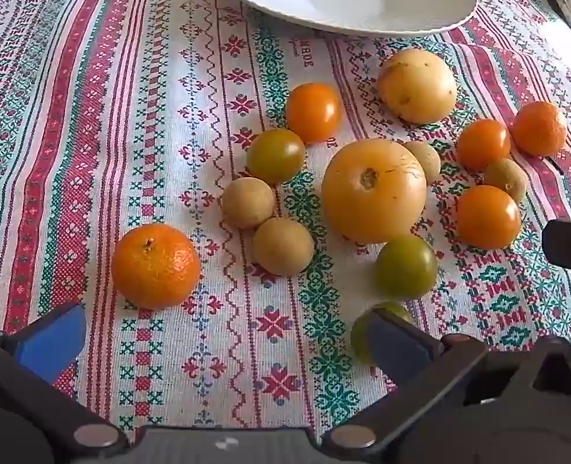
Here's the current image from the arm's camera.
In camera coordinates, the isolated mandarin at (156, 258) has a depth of 17 centimeters.
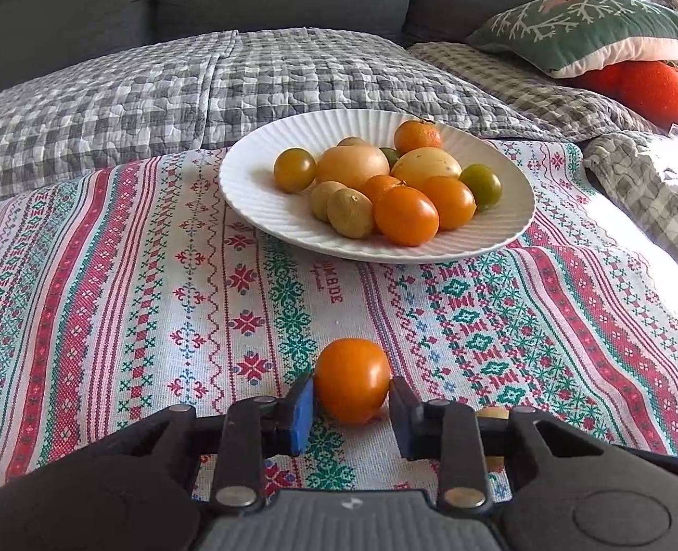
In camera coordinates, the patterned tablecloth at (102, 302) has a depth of 19 centimeters.
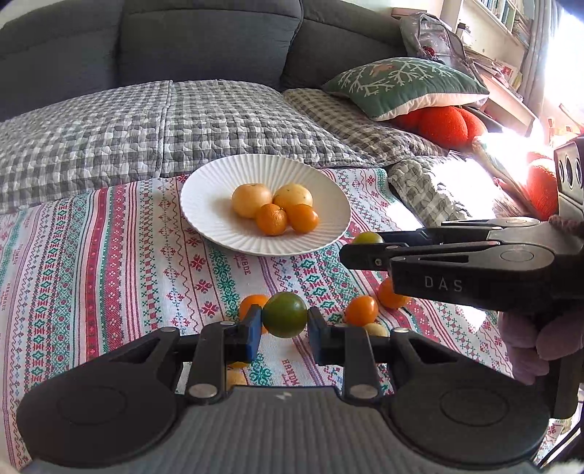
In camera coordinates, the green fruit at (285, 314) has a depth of 15 centimeters.
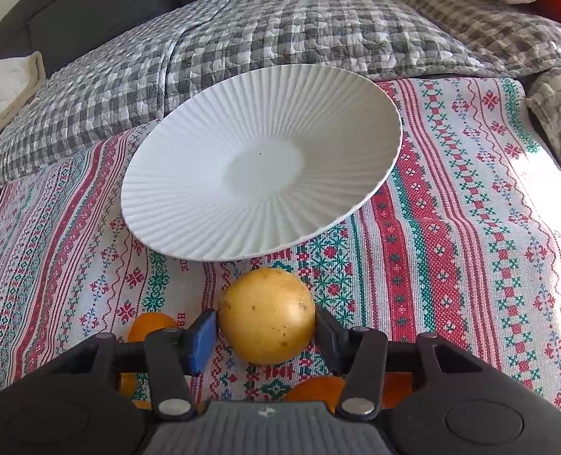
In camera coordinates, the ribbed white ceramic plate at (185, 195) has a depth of 23 centimeters.
